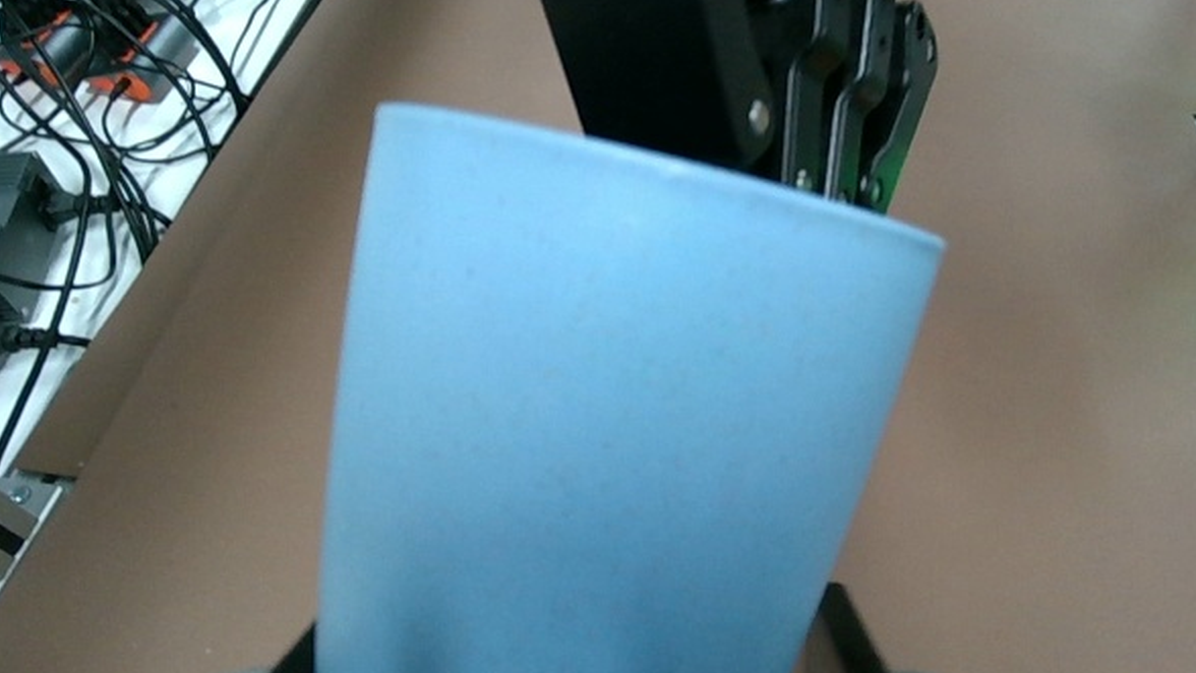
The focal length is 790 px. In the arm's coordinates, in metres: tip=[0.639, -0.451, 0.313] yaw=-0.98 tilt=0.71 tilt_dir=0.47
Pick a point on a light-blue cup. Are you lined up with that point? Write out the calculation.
Light-blue cup: at (623, 366)
Spot straight below the gripper: (599, 603)
Error right in the picture: about -0.001 m
Error up in the picture: about -0.002 m
Picture right, in the arm's axes = (cos(yaw), sin(yaw)) = (cos(-0.98), sin(-0.98)) = (0.557, -0.830)
Picture up, in the arm's axes = (-sin(yaw), cos(yaw)) = (0.830, 0.557)
Move = error right * picture right + error up * picture up = -0.001 * (0.557, -0.830) + (-0.002) * (0.830, 0.557) = (-0.002, 0.000) m
New position = tip + move = (0.639, -0.451) + (-0.002, 0.000) = (0.637, -0.451) m
Distance to move = sqrt((-0.002)^2 + 0.000^2) = 0.002 m
Lined up (within 0.02 m)? 0.002 < 0.02, so yes
